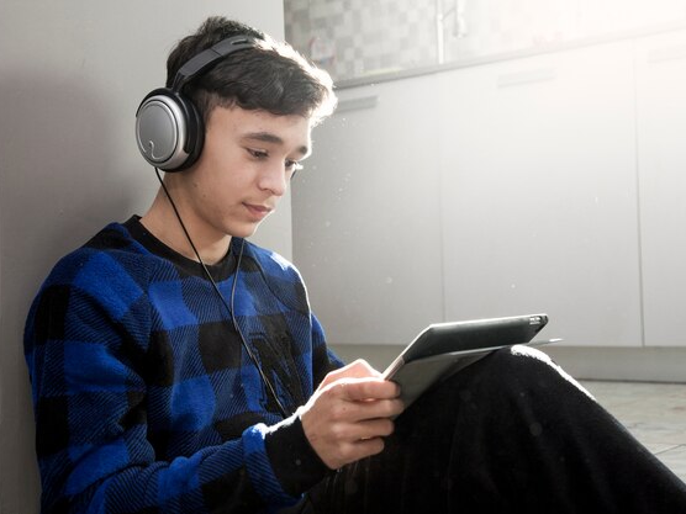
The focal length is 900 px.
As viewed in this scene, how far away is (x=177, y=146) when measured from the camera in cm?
98

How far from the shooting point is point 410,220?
3.12 meters

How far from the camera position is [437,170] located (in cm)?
306

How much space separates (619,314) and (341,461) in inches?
84.9

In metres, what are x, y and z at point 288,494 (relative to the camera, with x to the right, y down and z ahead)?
(-0.05, 0.21, 0.80)

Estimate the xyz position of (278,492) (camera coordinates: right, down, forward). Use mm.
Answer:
(-57, 208, 796)

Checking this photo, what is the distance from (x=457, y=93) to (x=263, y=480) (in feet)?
7.71

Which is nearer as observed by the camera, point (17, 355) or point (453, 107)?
point (17, 355)

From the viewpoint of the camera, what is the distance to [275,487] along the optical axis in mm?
795

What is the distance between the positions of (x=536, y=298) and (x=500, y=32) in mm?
1350

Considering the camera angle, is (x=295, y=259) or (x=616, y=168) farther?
(x=295, y=259)

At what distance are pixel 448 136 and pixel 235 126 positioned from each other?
2063 mm

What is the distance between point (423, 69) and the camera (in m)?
3.03

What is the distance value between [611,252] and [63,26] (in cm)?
205

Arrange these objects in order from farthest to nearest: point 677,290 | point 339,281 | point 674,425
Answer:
point 339,281
point 677,290
point 674,425

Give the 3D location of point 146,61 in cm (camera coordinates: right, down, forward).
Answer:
(-27, -27, 122)

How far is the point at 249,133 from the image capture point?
1.02 m

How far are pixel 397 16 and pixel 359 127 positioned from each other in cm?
93

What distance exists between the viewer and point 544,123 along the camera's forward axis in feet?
9.32

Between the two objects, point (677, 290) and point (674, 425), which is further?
point (677, 290)

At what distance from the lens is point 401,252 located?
314cm

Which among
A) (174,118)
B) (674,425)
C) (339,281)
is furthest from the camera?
(339,281)

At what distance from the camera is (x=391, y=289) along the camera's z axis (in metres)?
3.15
